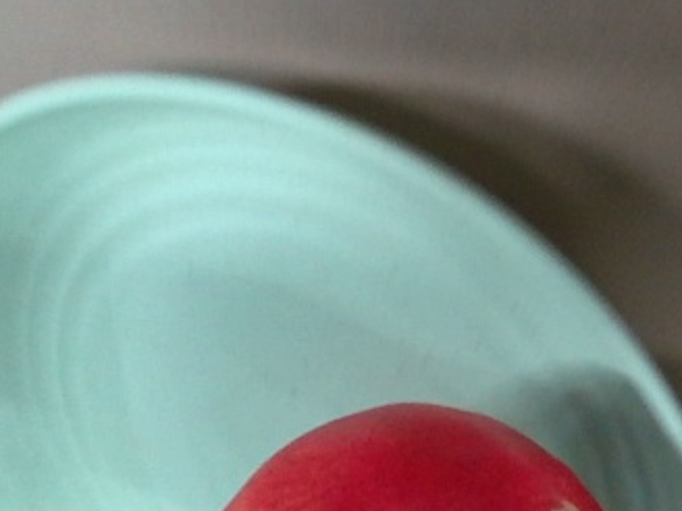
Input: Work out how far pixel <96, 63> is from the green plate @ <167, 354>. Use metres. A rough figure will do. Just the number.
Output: 0.07
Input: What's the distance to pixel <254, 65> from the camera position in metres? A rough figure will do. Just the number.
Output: 0.17
